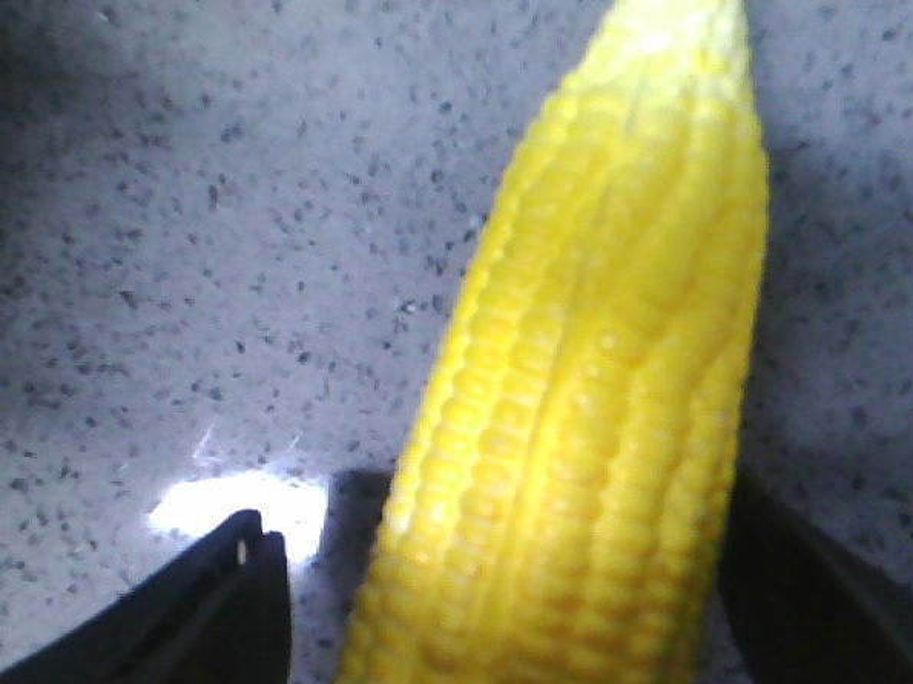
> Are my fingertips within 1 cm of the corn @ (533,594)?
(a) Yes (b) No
(b) No
